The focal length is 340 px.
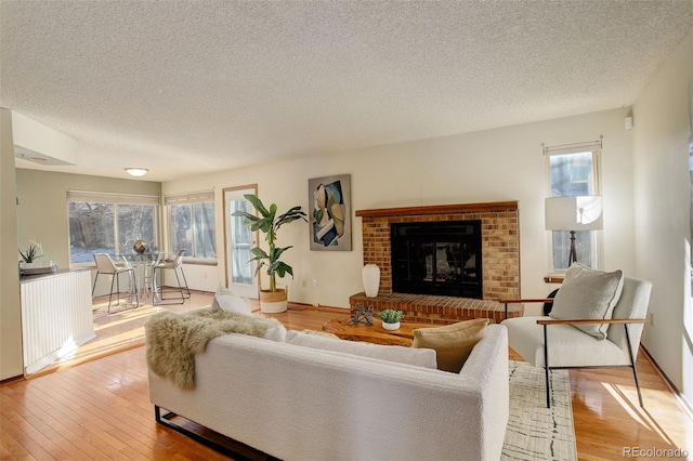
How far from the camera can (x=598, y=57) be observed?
244cm

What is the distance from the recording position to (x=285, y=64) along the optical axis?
2395mm

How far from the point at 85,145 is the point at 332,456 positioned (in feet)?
16.1

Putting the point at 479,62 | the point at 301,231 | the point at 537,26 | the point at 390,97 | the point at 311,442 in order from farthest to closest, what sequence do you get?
the point at 301,231
the point at 390,97
the point at 479,62
the point at 537,26
the point at 311,442

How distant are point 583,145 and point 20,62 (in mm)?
4925

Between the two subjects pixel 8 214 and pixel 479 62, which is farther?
pixel 8 214

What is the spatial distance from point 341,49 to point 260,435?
89.0 inches

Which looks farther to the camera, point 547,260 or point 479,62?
point 547,260

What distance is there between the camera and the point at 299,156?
17.8ft

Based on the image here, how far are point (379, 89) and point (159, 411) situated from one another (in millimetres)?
2905

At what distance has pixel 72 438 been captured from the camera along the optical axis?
2.13 m

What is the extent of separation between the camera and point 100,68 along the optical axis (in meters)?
2.38

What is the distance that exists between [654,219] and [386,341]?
247 cm

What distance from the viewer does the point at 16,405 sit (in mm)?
2594

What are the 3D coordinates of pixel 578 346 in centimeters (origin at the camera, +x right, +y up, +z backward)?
(155, -78, -230)

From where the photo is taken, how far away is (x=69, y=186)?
247 inches

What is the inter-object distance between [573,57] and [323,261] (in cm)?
396

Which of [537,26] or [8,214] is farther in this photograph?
[8,214]

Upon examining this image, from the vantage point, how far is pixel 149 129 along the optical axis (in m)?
3.78

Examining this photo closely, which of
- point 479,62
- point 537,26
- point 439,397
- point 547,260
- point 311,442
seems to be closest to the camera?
point 439,397

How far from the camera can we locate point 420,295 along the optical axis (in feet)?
14.7

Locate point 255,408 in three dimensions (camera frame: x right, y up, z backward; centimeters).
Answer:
(-45, -87, -168)

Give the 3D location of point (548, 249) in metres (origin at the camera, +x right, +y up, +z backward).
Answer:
(2.30, -0.22, -3.91)
